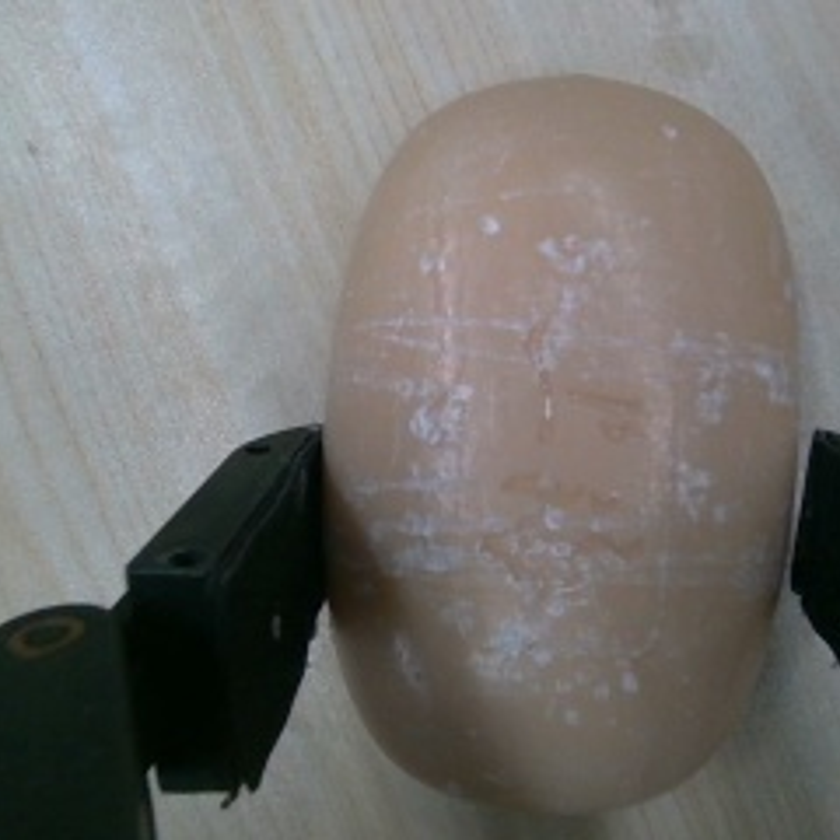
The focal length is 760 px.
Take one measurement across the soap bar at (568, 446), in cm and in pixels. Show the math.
Physical span ≈ 5.0 cm
Endpoints: (327, 446), (799, 446)
Span in pixels = 799 - 327 = 472 px
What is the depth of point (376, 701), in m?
0.08
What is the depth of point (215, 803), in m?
0.11
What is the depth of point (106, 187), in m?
0.11
